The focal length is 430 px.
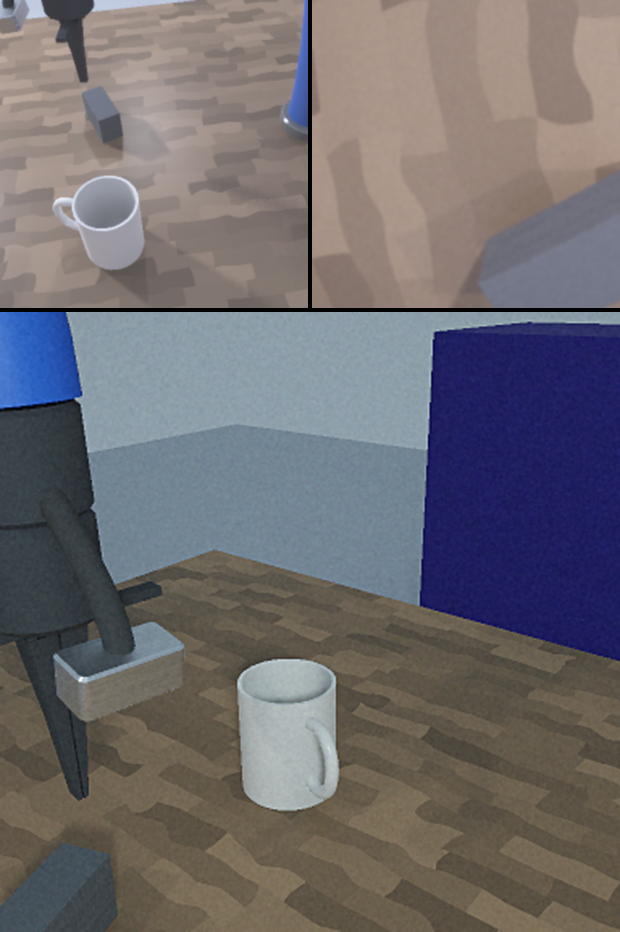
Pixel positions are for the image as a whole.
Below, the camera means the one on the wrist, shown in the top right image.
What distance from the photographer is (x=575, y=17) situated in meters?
0.19

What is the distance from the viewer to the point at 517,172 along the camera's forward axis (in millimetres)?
213

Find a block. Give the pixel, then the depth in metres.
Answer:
(577,257), 0.164 metres

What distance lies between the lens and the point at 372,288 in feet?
0.78

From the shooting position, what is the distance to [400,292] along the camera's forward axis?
23.5cm

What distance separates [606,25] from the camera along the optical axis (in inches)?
7.59
